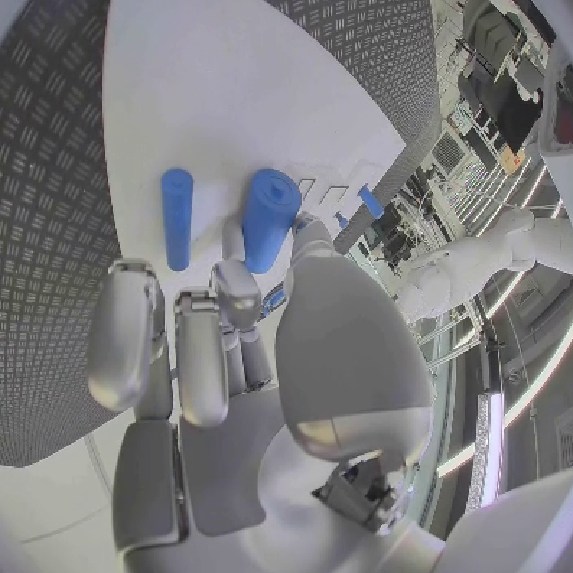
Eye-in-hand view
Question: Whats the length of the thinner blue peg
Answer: About 46 millimeters.

